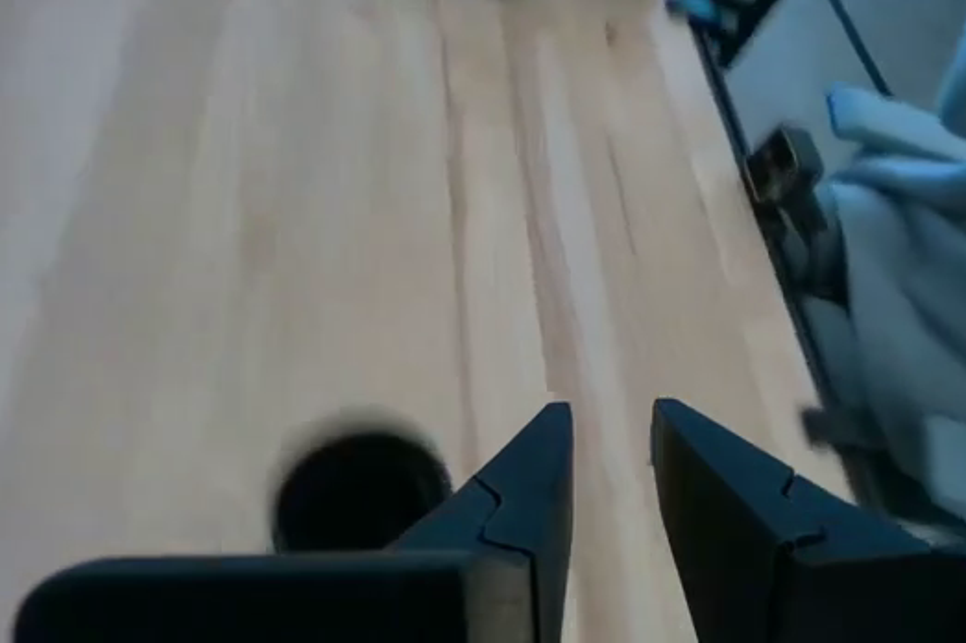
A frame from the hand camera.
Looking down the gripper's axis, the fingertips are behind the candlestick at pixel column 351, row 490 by 12.9 centimetres.
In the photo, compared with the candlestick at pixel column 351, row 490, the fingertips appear higher.
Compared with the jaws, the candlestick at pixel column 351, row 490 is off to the left.
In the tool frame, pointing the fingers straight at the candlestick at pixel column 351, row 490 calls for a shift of 10.0 centimetres left and 11.0 centimetres down.
